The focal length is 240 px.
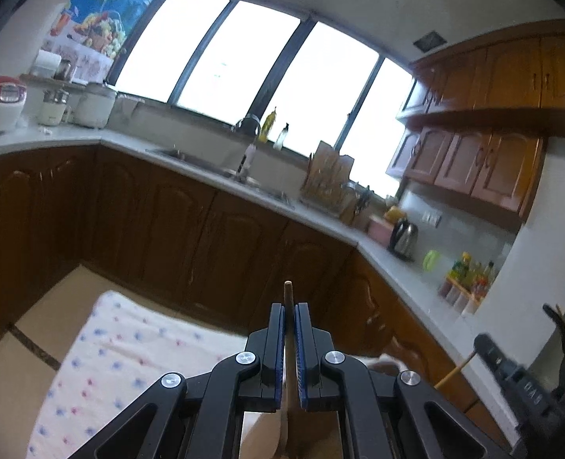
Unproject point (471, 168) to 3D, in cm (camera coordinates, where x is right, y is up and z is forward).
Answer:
(89.3, 31.1, 87.2)

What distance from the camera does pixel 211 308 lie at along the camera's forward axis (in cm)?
117.8

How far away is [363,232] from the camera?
1.557 meters

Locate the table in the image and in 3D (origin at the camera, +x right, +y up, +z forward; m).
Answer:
(127, 357), at (-0.158, -0.125, 0.183)

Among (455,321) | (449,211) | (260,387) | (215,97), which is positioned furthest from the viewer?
(215,97)

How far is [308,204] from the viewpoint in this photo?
150.1cm

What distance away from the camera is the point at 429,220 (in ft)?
4.768

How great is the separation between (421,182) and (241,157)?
1.131 meters

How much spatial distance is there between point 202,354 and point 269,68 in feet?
6.242

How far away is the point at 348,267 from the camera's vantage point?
114.2 centimetres

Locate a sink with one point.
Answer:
(213,167)

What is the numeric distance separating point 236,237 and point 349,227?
74.5 centimetres

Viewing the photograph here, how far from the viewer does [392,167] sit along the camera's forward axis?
1.617m

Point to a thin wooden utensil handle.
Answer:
(288,294)

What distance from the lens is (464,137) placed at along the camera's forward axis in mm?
961

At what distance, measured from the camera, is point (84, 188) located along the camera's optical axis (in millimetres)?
921

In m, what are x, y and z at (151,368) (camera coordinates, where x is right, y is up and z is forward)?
(-0.133, -0.135, 0.187)

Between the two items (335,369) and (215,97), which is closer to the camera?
(335,369)

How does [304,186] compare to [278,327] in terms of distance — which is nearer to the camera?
[278,327]

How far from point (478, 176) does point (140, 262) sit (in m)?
1.683
